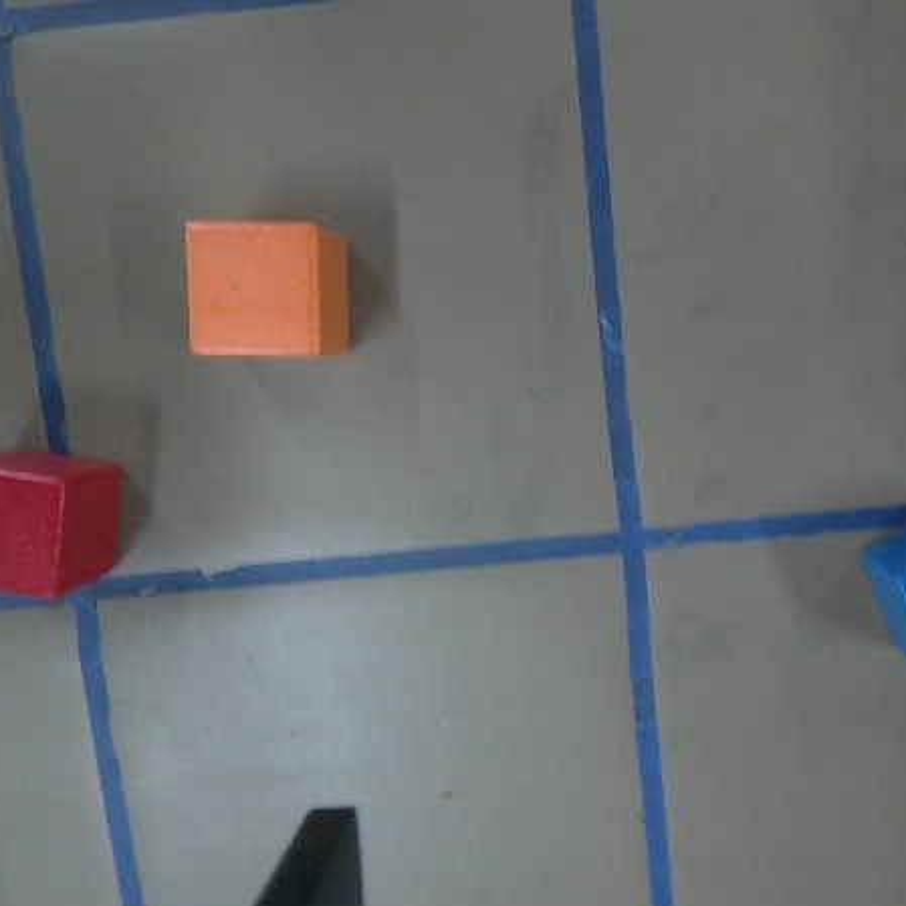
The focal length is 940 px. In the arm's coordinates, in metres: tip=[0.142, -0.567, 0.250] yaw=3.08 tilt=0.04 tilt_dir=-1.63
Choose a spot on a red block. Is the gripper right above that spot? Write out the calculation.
Red block: pixel (29, 525)
Going straight down, the gripper lands at: (601, 580)
Gap right in the image ≈ -0.222 m
Gap up in the image ≈ 0.034 m
Image right, in the arm's axes = (cos(yaw), sin(yaw)) = (cos(3.08), sin(3.08)) = (-0.998, 0.062)
Image up, in the arm's axes = (-sin(yaw), cos(yaw)) = (-0.062, -0.998)
Move = gap right × image right + gap up × image up = -0.222 × (-0.998, 0.062) + 0.034 × (-0.062, -0.998) = (0.219, -0.048) m
Target = tip + move = (0.142, -0.567) + (0.219, -0.048) = (0.361, -0.615) m
Length of the move = √(0.219² + (-0.048)²) = 0.224 m
Lined up (within 0.02 m)? 0.224 ≥ 0.02, so no
